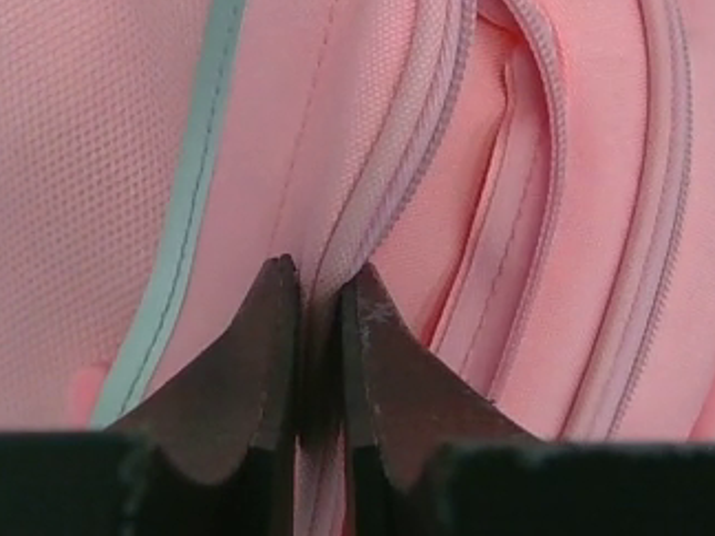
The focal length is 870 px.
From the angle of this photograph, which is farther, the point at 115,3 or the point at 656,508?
the point at 115,3

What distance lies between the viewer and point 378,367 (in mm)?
97

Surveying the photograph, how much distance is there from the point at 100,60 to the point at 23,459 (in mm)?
136

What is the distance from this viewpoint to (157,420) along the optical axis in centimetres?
8.1

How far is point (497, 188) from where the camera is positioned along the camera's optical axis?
0.15 metres

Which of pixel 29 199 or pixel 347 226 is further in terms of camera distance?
pixel 29 199

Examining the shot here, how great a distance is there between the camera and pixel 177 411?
8.3cm

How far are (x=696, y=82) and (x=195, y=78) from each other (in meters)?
0.09

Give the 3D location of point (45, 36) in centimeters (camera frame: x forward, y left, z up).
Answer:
(15.6, 6.0, 4.3)

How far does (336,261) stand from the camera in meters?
0.13

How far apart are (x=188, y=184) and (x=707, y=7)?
0.10 m

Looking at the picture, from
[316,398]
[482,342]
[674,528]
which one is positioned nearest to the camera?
[674,528]

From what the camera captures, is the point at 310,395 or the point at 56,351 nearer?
the point at 310,395

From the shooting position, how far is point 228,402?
8.6 centimetres

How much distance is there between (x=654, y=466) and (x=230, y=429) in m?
0.05

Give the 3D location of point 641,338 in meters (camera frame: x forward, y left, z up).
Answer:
(0.149, -0.048, -0.012)

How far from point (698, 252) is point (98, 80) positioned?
0.11 metres

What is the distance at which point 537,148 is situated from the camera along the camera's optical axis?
5.96 inches

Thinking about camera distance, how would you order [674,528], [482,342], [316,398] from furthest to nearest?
[482,342] > [316,398] > [674,528]

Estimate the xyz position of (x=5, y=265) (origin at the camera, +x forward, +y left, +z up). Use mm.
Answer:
(167, 70, 0)

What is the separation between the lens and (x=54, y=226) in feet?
0.54

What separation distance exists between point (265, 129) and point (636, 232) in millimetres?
65

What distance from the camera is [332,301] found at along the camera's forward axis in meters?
0.13
